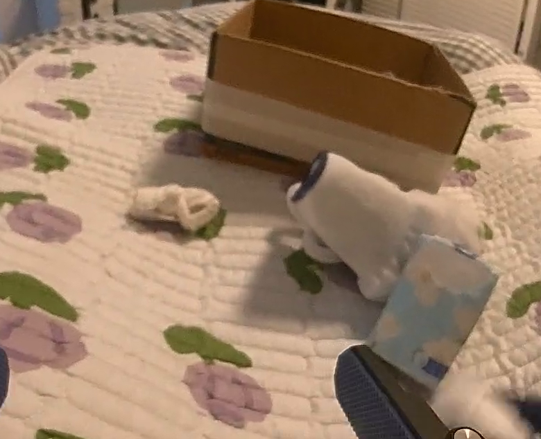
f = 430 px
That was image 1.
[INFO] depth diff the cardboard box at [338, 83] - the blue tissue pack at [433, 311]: 3.5 inches
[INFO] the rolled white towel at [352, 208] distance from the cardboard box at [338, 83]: 4.5 inches
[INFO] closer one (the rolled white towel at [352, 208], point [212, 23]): the rolled white towel at [352, 208]
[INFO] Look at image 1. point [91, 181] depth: 11.8 inches
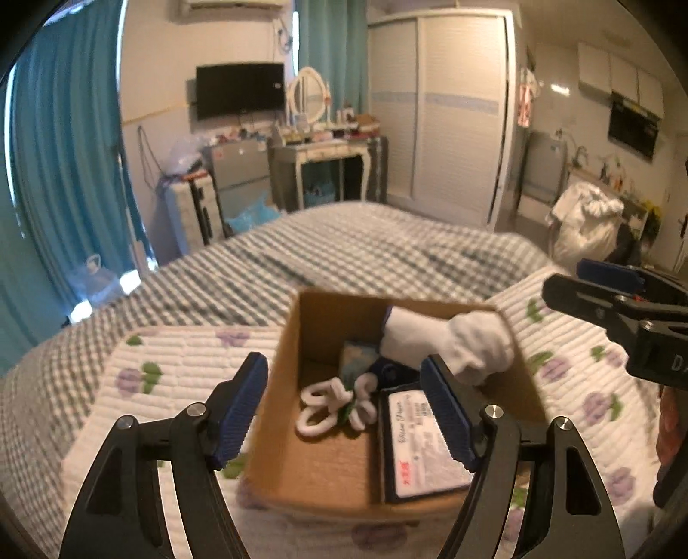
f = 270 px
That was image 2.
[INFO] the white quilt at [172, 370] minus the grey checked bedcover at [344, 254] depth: -8.8 inches
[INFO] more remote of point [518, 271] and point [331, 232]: point [331, 232]
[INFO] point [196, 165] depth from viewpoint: 51.7 inches
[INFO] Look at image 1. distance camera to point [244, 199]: 13.1 inches
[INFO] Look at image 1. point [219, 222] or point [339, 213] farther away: point [219, 222]
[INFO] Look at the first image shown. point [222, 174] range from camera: 13.9 inches
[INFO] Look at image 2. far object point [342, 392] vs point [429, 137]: point [429, 137]
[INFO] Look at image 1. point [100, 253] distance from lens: 9.2 inches
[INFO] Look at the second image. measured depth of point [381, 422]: 8.7 inches
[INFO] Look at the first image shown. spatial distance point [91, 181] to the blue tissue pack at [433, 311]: 9.8 inches
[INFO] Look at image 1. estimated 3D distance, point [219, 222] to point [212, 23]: 19.1 inches
